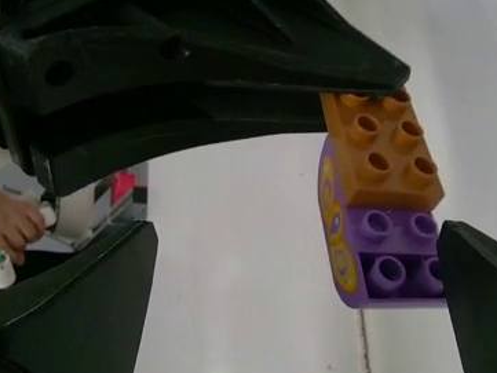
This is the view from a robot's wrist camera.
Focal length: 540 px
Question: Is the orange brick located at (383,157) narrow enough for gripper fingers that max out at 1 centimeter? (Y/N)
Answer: N

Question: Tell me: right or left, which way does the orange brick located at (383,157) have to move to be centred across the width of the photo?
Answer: left

